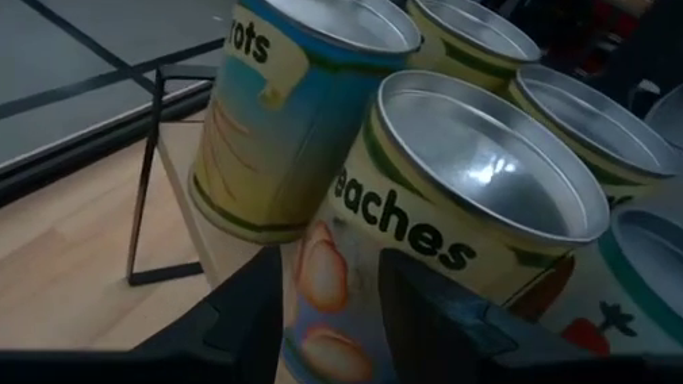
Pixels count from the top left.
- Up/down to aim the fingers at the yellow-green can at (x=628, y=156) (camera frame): Up
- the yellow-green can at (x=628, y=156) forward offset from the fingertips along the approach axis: 5.5 centimetres
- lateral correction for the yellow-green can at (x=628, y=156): Right
